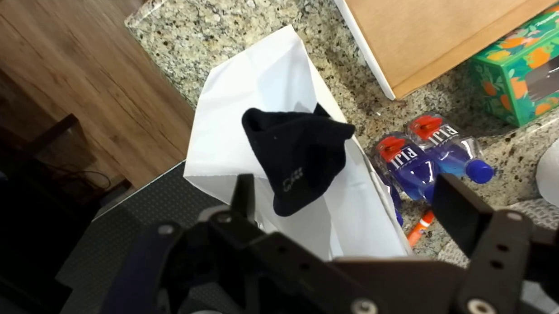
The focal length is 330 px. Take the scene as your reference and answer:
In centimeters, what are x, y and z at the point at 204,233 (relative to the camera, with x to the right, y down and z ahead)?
(-2.6, 2.6, 11.4)

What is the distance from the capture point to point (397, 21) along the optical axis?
527 mm

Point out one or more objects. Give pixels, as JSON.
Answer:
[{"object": "black sock", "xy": [298, 156]}]

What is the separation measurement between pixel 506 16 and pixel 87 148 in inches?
61.76

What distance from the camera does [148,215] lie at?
1652 millimetres

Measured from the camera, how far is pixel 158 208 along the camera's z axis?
1638 millimetres

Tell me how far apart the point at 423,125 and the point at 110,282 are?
1.867 m

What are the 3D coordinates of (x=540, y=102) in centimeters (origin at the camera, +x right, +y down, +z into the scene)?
(41.1, -8.7, 51.5)

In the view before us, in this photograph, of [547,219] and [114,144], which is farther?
[114,144]

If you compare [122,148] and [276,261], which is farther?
[122,148]

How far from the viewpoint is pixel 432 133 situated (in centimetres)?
54.3

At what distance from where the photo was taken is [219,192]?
25.0cm

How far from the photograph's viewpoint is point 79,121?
143.4 centimetres

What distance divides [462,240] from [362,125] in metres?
0.488

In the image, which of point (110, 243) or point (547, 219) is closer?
point (547, 219)

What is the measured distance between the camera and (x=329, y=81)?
563 mm

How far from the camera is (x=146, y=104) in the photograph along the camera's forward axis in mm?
1427

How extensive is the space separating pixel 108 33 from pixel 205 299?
1.405 meters
